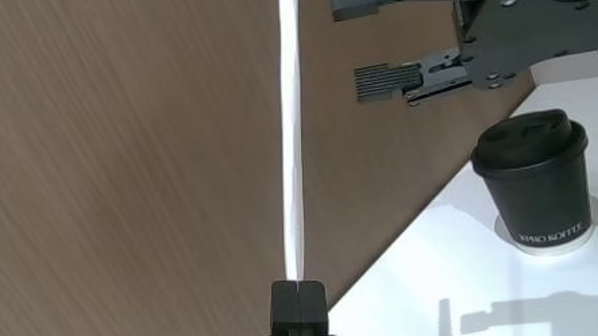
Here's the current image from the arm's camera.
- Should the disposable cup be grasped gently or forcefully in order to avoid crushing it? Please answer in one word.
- Gently
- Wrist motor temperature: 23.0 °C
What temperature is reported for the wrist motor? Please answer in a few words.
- 23.0 °C
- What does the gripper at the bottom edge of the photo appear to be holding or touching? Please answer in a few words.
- A long, thin white strip
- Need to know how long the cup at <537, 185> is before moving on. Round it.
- roughly 11 cm
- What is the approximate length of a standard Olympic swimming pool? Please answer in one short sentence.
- A standard Olympic swimming pool is 50 metres long.
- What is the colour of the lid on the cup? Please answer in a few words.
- Black
